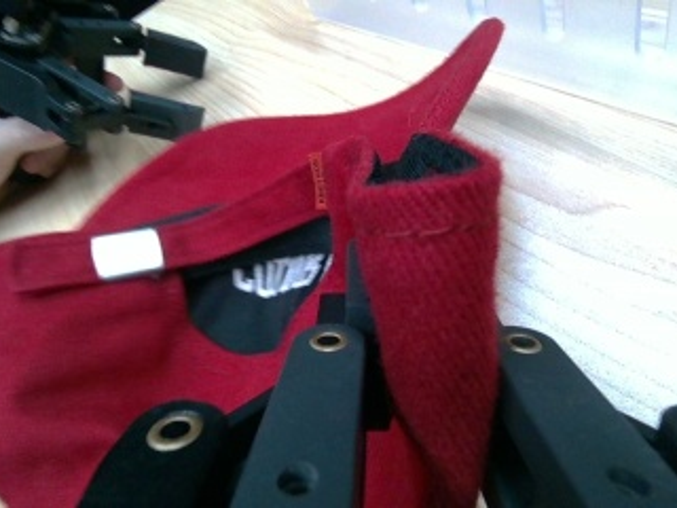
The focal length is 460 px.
If I'm looking through this camera, how far away is the red cap at 104,350?
19 centimetres.

Find the depth of the strap at 176,240.
20 centimetres.

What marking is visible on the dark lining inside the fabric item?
White lettering

Compare the depth of the point at 523,109 and the point at 663,386; which is closer to the camera?
The point at 663,386.

ok so the point at 322,94 and the point at 595,322, which one is further away from the camera in this shot
The point at 322,94.

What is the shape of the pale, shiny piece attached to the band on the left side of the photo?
It is roughly rectangular.

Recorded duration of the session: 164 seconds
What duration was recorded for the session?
The recorded duration of the session was 164 seconds.

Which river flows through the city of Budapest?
The Danube

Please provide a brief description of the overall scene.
A red fabric cap with a dark inner lining rests on a pale wooden surface, and black gripper jaws in the foreground hold a folded part of it. Another black mechanical gripper, with part of a hand beside it, is visible at the upper left. A translucent plastic object stands at the upper right.

